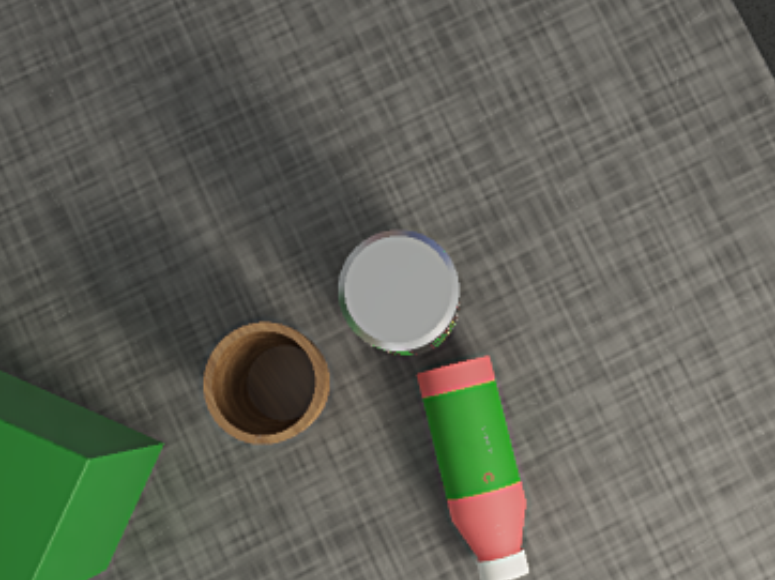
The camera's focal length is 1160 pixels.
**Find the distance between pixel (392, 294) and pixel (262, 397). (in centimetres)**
16

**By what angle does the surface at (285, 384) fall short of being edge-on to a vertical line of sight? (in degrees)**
90

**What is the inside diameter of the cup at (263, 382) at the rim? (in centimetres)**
6

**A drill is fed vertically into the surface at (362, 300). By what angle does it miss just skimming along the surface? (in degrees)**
90

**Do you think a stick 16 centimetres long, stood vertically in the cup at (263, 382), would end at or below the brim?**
No

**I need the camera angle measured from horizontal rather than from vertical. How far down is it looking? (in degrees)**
84

